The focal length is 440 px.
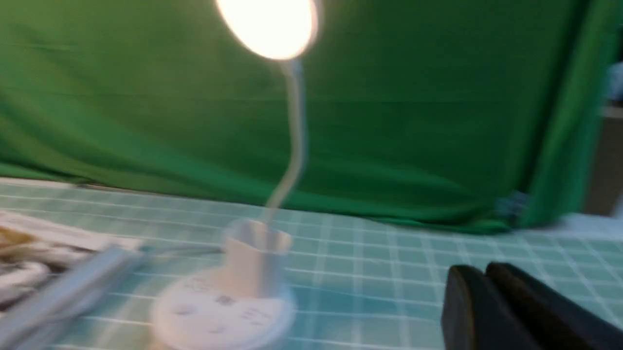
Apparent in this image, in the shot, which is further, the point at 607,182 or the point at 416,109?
the point at 607,182

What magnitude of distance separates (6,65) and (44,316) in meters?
0.452

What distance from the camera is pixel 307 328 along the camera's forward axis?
17.69 inches

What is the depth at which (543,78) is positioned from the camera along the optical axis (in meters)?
0.571

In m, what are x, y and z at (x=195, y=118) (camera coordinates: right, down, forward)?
(-0.186, -0.096, 0.660)

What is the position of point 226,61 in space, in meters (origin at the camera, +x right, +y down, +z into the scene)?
(-0.131, -0.169, 0.617)

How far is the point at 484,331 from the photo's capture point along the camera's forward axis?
0.271 feet

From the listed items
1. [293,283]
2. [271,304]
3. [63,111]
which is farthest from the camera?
[63,111]

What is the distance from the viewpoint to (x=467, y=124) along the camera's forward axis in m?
0.608

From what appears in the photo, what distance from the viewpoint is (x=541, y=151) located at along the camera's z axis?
62.0 centimetres

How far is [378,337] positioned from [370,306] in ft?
0.152

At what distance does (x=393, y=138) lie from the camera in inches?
24.79

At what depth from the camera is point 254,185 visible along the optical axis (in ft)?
2.244

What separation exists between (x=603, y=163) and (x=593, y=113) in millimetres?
176

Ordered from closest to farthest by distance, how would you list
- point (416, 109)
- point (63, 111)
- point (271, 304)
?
point (271, 304)
point (416, 109)
point (63, 111)

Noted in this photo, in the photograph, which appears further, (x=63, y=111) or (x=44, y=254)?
(x=63, y=111)

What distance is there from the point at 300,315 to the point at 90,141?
17.67 inches

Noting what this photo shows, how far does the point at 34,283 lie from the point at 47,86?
1.260 ft

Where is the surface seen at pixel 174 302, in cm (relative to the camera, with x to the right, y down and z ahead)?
(-14.0, 11.5, 42.6)

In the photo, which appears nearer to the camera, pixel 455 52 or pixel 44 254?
pixel 44 254

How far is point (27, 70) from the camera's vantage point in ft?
2.174

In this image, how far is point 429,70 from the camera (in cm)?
58.3

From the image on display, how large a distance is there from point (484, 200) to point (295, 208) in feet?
0.934
